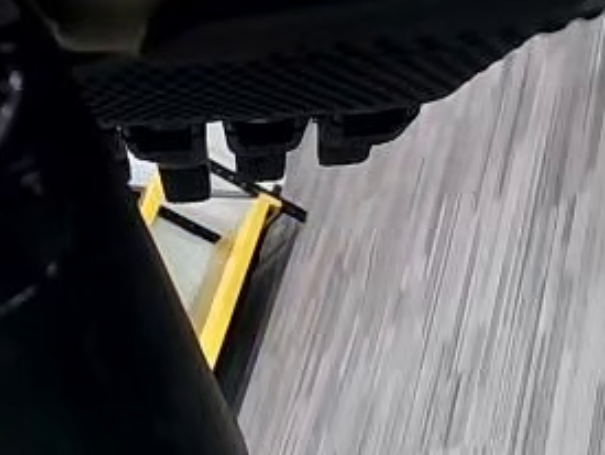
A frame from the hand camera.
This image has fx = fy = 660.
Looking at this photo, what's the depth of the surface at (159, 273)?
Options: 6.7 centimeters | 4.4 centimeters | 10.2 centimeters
6.7 centimeters
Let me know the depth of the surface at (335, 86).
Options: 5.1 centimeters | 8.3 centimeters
8.3 centimeters
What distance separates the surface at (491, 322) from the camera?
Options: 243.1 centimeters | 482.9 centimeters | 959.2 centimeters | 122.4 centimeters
122.4 centimeters
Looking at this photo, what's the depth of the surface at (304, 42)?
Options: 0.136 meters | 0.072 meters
0.072 meters
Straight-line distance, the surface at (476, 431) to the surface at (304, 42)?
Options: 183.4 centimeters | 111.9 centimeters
111.9 centimeters
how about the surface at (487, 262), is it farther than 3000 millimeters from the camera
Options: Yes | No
No
